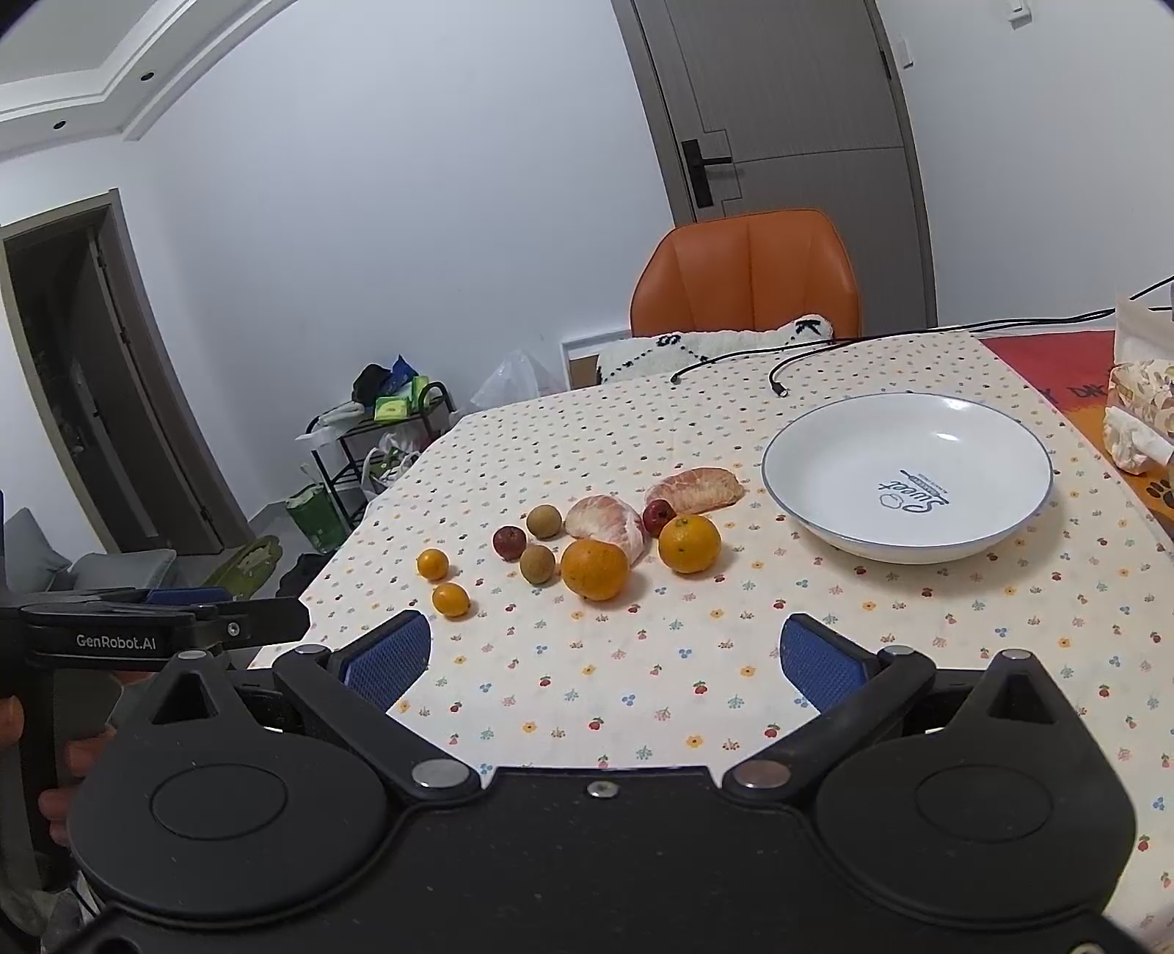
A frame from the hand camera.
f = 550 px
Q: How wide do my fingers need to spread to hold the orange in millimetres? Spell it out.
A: forty-one millimetres
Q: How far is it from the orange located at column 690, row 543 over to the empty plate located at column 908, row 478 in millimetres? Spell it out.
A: one hundred seventy-nine millimetres
